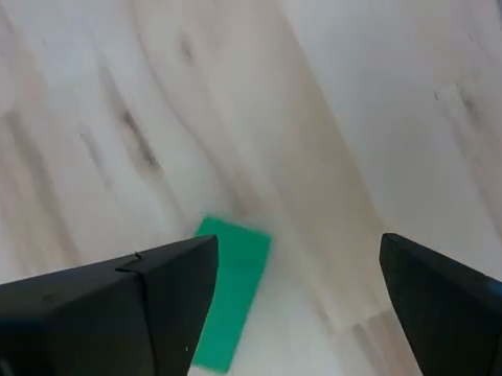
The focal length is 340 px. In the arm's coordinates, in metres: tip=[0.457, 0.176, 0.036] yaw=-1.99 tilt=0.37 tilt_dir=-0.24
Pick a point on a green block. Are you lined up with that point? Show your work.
Green block: at (243, 241)
Where the gripper would land: (298, 236)
Error right in the image ≈ -0.023 m
Error up in the image ≈ -0.002 m
Image right, in the arm's axes = (cos(yaw), sin(yaw)) = (cos(-1.99), sin(-1.99)) = (-0.407, -0.913)
Image up, in the arm's axes = (-sin(yaw), cos(yaw)) = (0.913, -0.407)
Move = error right × image right + error up × image up = -0.023 × (-0.407, -0.913) + (-0.002) × (0.913, -0.407) = (0.008, 0.022) m
Target = tip + move = (0.457, 0.176) + (0.008, 0.022) = (0.465, 0.198) m
Length of the move = √(0.008² + 0.022²) = 0.023 m
Lined up (within 0.02 m)? 0.023 ≥ 0.02, so no
